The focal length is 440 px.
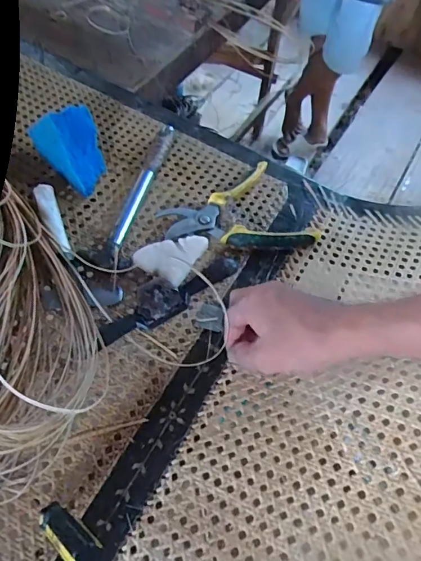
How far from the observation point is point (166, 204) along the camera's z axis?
0.551 m

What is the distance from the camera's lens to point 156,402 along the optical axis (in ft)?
1.383

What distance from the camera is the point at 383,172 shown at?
67.49 inches

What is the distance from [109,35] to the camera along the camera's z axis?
35.06 inches

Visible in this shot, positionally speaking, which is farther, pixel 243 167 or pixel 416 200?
pixel 416 200

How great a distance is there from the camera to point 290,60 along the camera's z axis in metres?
1.521

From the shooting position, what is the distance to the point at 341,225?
1.832 ft

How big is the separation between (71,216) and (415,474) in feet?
1.441

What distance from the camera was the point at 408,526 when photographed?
0.308 meters

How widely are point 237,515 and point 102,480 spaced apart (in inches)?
4.77

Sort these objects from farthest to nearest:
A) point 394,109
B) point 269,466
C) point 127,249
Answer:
point 394,109, point 127,249, point 269,466

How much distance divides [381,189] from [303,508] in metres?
1.518

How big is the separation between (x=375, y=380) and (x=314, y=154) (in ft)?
4.757

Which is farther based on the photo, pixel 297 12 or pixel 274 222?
pixel 297 12

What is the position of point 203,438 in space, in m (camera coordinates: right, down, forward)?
(-0.007, 0.146, 0.403)

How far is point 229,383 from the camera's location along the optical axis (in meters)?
0.435

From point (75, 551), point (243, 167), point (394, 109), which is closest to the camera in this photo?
point (75, 551)

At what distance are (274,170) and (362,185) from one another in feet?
3.816

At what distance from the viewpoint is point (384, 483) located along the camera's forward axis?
333 millimetres

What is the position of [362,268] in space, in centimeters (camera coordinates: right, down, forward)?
(17.3, -1.4, 49.6)

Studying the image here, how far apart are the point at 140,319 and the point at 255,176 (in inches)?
9.99

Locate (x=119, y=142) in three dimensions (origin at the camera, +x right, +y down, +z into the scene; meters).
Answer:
(-0.124, -0.189, 0.595)

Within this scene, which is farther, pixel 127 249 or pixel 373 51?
pixel 373 51
